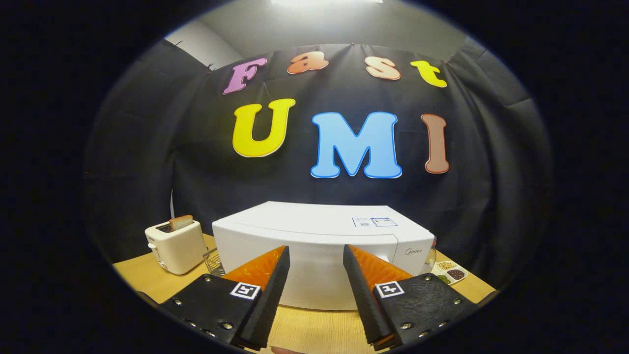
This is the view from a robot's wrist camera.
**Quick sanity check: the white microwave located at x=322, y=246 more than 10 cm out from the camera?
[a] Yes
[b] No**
a

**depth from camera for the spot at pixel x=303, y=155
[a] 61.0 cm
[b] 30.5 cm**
a

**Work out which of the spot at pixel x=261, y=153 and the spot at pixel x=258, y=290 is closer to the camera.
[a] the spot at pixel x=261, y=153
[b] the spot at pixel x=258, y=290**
b

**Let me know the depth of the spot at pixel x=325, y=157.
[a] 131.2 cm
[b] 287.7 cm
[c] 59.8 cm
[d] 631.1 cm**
c

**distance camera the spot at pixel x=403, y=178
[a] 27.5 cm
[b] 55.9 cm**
b

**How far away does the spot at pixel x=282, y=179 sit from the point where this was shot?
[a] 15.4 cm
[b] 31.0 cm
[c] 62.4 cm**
c

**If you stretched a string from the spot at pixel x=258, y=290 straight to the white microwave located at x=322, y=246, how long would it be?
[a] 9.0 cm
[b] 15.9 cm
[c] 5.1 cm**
b

